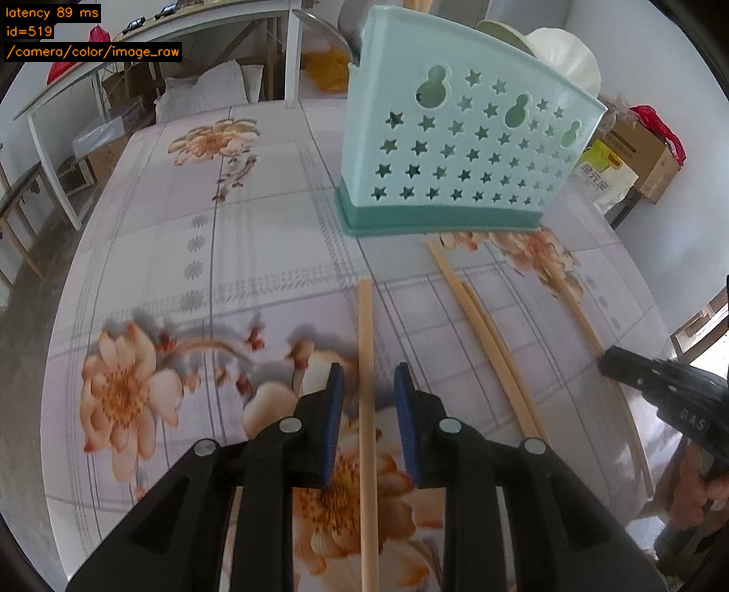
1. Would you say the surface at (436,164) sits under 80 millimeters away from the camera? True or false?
false
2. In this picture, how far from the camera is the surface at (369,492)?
109 millimeters
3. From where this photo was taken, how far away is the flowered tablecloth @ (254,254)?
176 millimeters
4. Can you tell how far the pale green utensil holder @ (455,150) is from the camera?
152 millimeters
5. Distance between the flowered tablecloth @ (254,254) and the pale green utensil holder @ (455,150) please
148 millimeters
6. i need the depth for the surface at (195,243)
175 millimeters
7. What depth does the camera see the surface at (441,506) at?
109 millimeters
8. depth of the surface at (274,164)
238 millimeters
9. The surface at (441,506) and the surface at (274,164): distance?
298 millimeters
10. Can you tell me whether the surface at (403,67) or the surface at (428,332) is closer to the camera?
the surface at (403,67)
